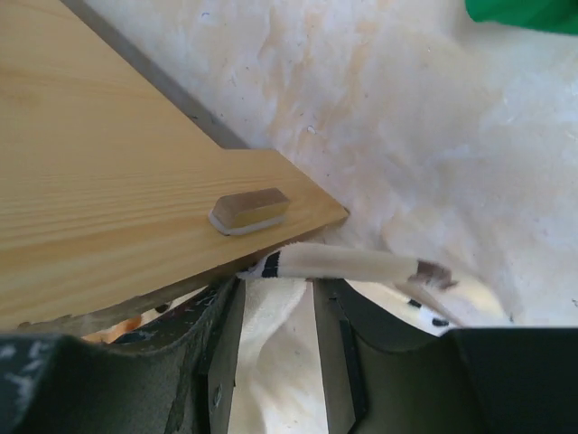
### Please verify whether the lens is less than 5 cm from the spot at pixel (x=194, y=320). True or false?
false

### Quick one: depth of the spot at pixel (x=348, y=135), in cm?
18.8 cm

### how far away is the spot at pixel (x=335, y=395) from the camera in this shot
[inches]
3.6 in

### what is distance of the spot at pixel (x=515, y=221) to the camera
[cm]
15.2 cm

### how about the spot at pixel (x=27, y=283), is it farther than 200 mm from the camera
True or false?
false

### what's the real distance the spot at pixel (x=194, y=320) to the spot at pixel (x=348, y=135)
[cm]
13.6 cm

